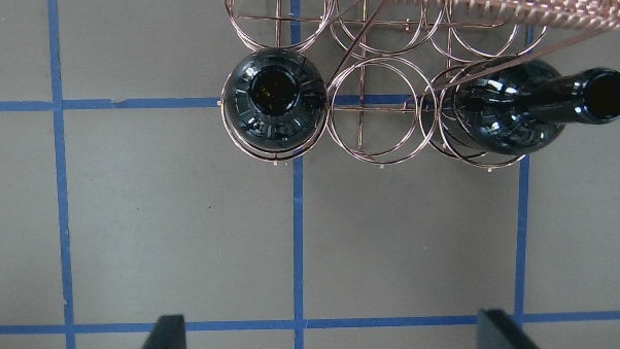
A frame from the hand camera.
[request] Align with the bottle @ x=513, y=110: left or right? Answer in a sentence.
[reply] With respect to the fingers, the bottle @ x=513, y=110 is located on the right.
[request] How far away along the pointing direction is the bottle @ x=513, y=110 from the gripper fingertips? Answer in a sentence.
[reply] Along where the gripper points, the separation between its tips and the bottle @ x=513, y=110 is 15.9 centimetres.
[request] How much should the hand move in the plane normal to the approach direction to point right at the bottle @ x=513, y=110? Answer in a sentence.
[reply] Aligning the claw with the bottle @ x=513, y=110 in the gripper's own frame takes 13.3 centimetres to the right and 6.8 centimetres up.
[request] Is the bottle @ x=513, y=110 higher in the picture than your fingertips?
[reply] Yes.
